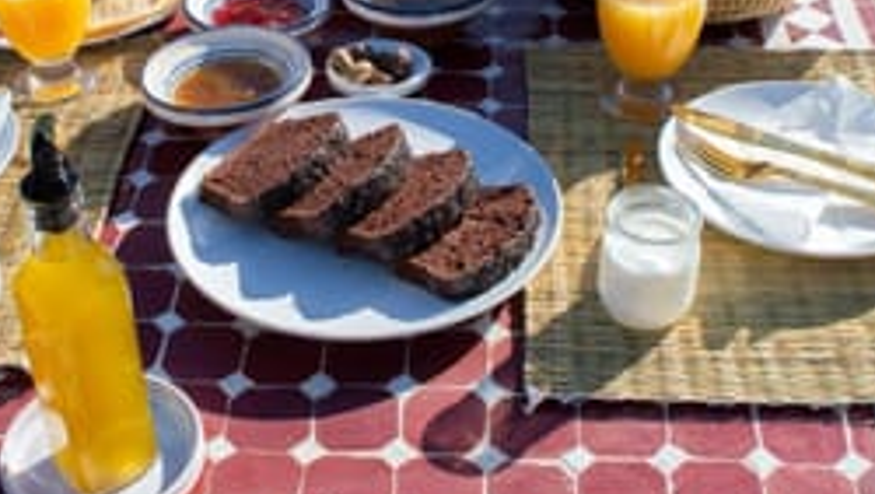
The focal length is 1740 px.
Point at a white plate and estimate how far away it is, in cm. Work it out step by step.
Pixel: (330, 275)
Edges: (187, 275), (554, 187)
Size in the image = √((554 − 187)² + (275 − 187)²) = 377 px
Actual size ≈ 25.4 cm
Depth = focal length × actual size / size in the image = 1740 × 25.4 / 377 = 117.2 cm
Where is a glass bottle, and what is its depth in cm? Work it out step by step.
Pixel: (82, 334)
Edges: (40, 124), (113, 488)
Size in the image = √((113 − 40)² + (488 − 124)²) = 371 px
Actual size ≈ 21.6 cm
Depth = focal length × actual size / size in the image = 1740 × 21.6 / 371 = 101.3 cm
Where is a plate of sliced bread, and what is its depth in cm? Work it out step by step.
Pixel: (365, 218)
Edges: (169, 229), (561, 208)
Size in the image = √((561 − 169)² + (229 − 208)²) = 393 px
Actual size ≈ 26.7 cm
Depth = focal length × actual size / size in the image = 1740 × 26.7 / 393 = 118.2 cm
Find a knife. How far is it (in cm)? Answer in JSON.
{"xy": [838, 159], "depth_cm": 120.8}
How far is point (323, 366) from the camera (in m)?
1.128
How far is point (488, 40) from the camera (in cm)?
145.1
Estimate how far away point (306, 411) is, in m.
1.098
